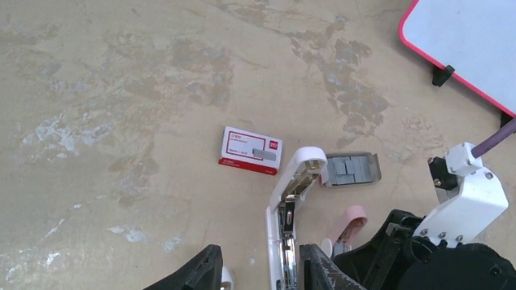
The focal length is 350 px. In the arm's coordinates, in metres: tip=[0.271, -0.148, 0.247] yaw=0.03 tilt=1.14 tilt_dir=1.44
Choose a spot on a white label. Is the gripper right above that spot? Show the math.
White label: pixel (251, 149)
Spot straight below the gripper: (199, 276)
Error right in the picture ≈ 0.045 m
Error up in the picture ≈ 0.139 m
Picture right, in the arm's axes = (cos(yaw), sin(yaw)) = (cos(0.03), sin(0.03)) = (1.000, 0.030)
Picture up, in the arm's axes = (-sin(yaw), cos(yaw)) = (-0.030, 1.000)
Move = error right × picture right + error up × picture up = 0.045 × (1.000, 0.030) + 0.139 × (-0.030, 1.000) = (0.041, 0.140) m
Goal = tip + move = (0.271, -0.148) + (0.041, 0.140) = (0.312, -0.008) m
Length of the move = √(0.041² + 0.140²) = 0.146 m
Lined up (within 0.02 m)? 0.146 ≥ 0.02, so no
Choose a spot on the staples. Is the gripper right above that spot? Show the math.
Staples: pixel (352, 167)
Spot straight below the gripper: (199, 276)
Error right in the picture ≈ 0.178 m
Error up in the picture ≈ 0.138 m
Picture right, in the arm's axes = (cos(yaw), sin(yaw)) = (cos(0.03), sin(0.03)) = (1.000, 0.030)
Picture up, in the arm's axes = (-sin(yaw), cos(yaw)) = (-0.030, 1.000)
Move = error right × picture right + error up × picture up = 0.178 × (1.000, 0.030) + 0.138 × (-0.030, 1.000) = (0.174, 0.143) m
Goal = tip + move = (0.271, -0.148) + (0.174, 0.143) = (0.445, -0.005) m
Length of the move = √(0.174² + 0.143²) = 0.225 m
Lined up (within 0.02 m)? 0.225 ≥ 0.02, so no
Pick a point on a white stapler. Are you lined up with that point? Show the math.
White stapler: pixel (289, 221)
Spot straight below the gripper: (199, 276)
Error right in the picture ≈ 0.085 m
Error up in the picture ≈ 0.056 m
Picture right, in the arm's axes = (cos(yaw), sin(yaw)) = (cos(0.03), sin(0.03)) = (1.000, 0.030)
Picture up, in the arm's axes = (-sin(yaw), cos(yaw)) = (-0.030, 1.000)
Move = error right × picture right + error up × picture up = 0.085 × (1.000, 0.030) + 0.056 × (-0.030, 1.000) = (0.083, 0.059) m
Goal = tip + move = (0.271, -0.148) + (0.083, 0.059) = (0.354, -0.089) m
Length of the move = √(0.083² + 0.059²) = 0.102 m
Lined up (within 0.02 m)? 0.102 ≥ 0.02, so no
